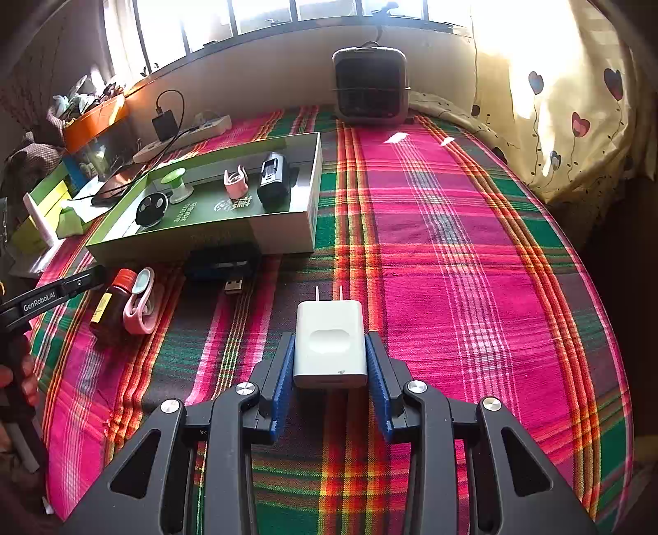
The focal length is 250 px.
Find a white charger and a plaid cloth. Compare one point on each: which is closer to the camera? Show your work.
White charger: at (330, 342), depth: about 11.1 cm
Plaid cloth: at (473, 288), depth: about 14.2 cm
Comparison: 11.1 < 14.2
Closer: white charger
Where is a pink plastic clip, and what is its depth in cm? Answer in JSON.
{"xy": [140, 312], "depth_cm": 13.4}
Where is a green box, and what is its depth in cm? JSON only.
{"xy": [254, 222], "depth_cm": 15.5}
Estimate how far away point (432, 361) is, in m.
0.118
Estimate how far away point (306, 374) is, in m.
0.102
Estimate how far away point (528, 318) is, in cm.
12.2
